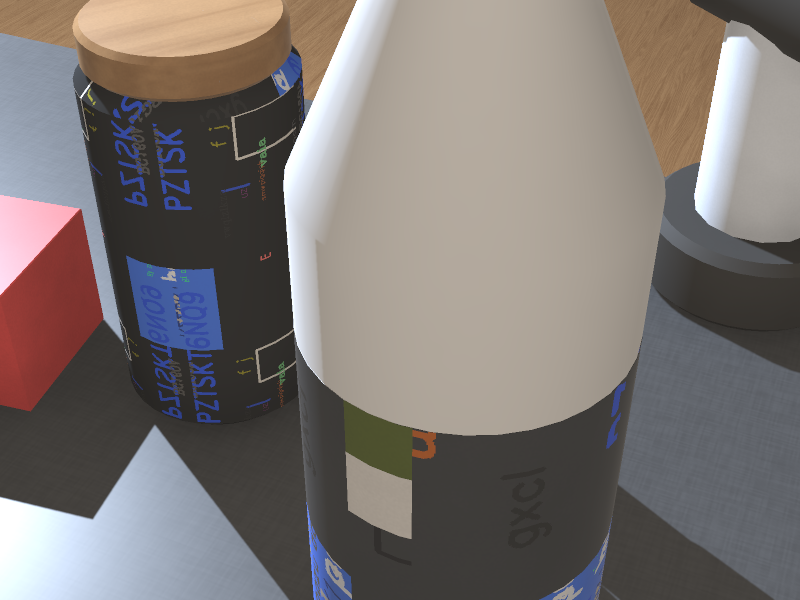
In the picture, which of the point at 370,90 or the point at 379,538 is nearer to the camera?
the point at 370,90

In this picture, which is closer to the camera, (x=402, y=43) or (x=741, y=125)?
(x=402, y=43)

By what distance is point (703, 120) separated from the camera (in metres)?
2.09

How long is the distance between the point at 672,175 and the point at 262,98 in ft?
0.74

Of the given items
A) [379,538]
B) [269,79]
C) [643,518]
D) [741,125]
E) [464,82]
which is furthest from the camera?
[741,125]

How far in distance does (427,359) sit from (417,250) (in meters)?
0.02

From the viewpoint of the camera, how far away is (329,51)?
7.578 ft

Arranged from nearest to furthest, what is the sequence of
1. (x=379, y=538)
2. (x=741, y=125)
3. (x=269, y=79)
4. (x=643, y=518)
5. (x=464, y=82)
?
(x=464, y=82) → (x=379, y=538) → (x=269, y=79) → (x=643, y=518) → (x=741, y=125)

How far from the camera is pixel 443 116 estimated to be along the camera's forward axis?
0.636 feet

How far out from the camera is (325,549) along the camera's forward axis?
0.890 ft

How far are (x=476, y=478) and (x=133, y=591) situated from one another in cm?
18.9

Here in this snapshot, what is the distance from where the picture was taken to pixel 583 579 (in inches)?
10.59

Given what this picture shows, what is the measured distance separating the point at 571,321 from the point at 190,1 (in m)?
0.22

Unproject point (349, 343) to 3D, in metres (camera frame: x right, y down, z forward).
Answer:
(-0.010, 0.008, 0.220)

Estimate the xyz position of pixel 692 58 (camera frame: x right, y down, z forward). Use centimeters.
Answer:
(58.1, -48.0, 228.4)

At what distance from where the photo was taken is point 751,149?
1.478ft

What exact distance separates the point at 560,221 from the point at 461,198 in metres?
0.02

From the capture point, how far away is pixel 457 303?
7.99 inches

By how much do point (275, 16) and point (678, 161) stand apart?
66.82 inches

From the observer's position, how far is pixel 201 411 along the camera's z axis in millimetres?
427

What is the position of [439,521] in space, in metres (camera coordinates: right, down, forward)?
(0.008, 0.046, 0.239)

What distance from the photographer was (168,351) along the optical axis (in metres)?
0.41
